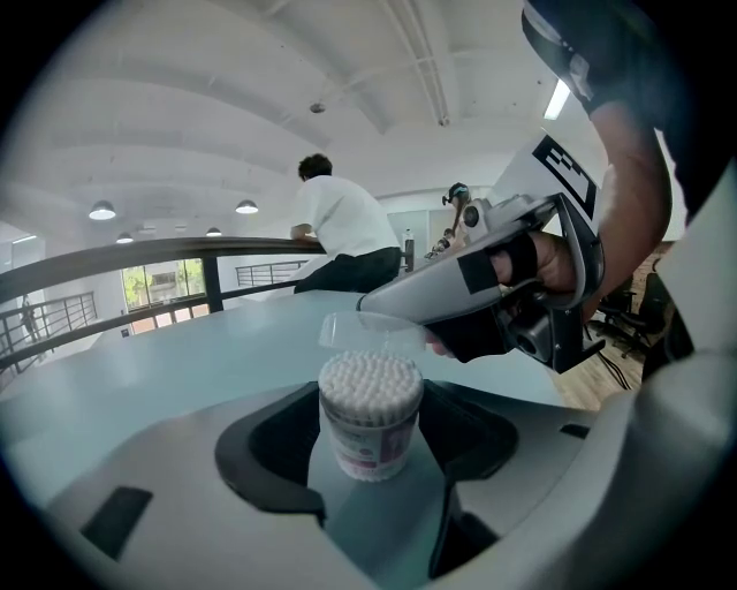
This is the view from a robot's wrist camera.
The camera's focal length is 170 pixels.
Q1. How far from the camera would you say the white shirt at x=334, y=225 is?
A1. Roughly 2.9 ft.

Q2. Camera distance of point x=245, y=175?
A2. Roughly 11.2 ft.

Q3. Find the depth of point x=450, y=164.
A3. Roughly 7.8 ft.

